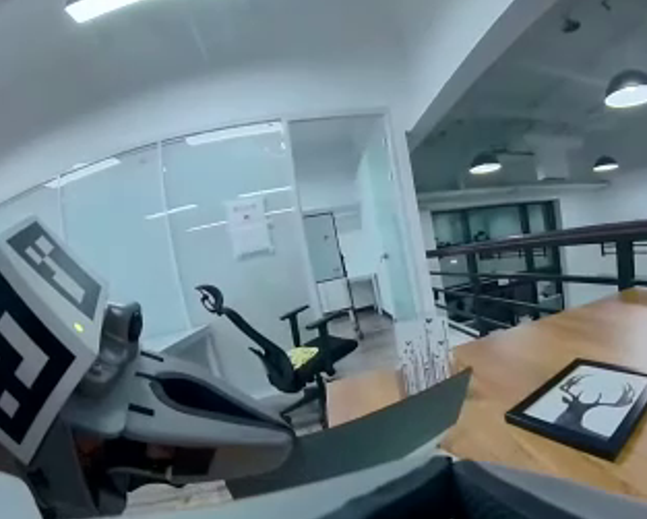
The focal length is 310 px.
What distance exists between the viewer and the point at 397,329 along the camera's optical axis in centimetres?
49.8

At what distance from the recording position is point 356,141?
3465mm

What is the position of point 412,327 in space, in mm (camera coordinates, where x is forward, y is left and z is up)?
(486, -140, -110)

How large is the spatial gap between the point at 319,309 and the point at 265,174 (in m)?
1.283

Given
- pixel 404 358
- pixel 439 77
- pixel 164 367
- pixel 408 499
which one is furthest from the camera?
pixel 439 77

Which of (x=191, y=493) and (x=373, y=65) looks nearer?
(x=191, y=493)

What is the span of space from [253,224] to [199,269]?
607 mm

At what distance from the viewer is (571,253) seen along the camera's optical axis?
5.846 meters

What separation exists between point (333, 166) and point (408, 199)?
1.419 m

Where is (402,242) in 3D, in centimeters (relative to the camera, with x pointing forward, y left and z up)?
(299.7, -74.4, 17.2)

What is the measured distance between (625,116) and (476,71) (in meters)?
4.599

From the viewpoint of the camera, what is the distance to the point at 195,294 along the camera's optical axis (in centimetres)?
286.9

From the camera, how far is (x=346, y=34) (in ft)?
9.395

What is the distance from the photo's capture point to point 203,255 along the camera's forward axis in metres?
2.885

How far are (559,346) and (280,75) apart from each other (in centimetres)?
315.6

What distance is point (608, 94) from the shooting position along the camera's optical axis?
1910 mm

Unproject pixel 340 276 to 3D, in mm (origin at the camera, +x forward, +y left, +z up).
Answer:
(3961, -197, -201)

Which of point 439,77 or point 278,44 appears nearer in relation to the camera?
point 439,77

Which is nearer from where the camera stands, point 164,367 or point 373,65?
point 164,367

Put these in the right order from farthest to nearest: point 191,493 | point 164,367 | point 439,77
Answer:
point 439,77, point 191,493, point 164,367

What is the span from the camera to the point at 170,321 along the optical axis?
2.853 meters

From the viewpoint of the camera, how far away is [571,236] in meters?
1.084

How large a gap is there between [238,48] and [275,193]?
4.705ft
